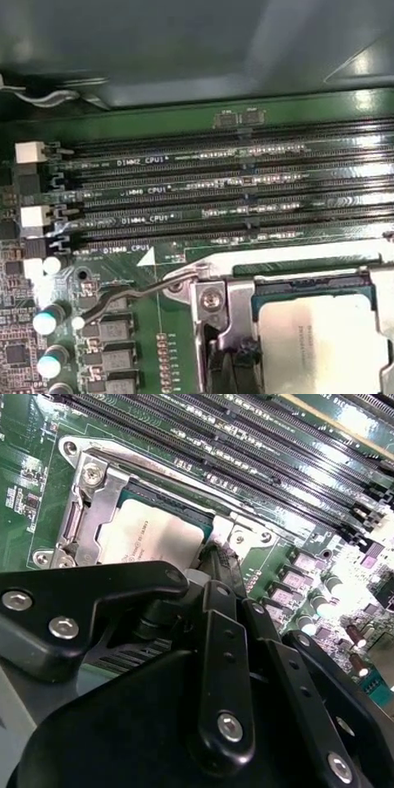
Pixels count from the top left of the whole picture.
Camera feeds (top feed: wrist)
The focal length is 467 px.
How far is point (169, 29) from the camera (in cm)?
9.9
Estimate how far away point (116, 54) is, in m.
0.12
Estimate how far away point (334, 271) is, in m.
0.16
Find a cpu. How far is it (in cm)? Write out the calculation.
Location: (323, 345)
Edge pixels: (263, 363), (387, 350)
Apparent size = √((387 − 263)² + (363 − 350)²) = 125 px
Actual size ≈ 4.3 cm
Distance from the camera = focal length × actual size ÷ apparent size = 467 × 4.3 ÷ 125 = 16.1 cm
